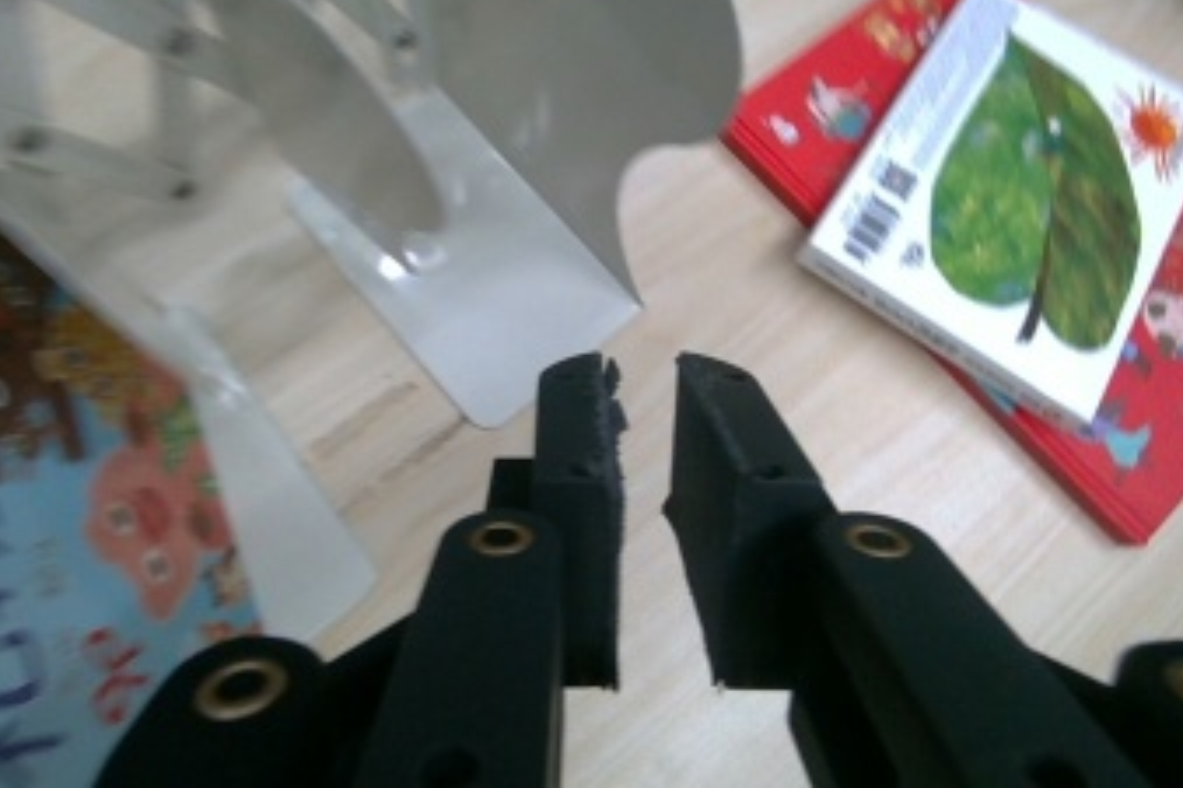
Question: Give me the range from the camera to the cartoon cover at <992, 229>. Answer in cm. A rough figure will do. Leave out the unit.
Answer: 31

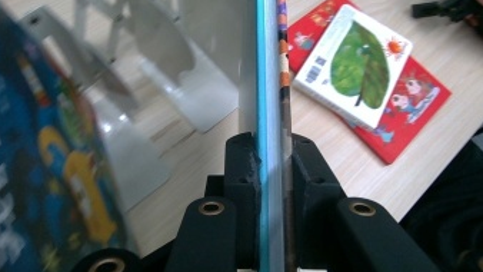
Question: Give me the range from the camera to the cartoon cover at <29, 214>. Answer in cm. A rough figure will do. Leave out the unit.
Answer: 16

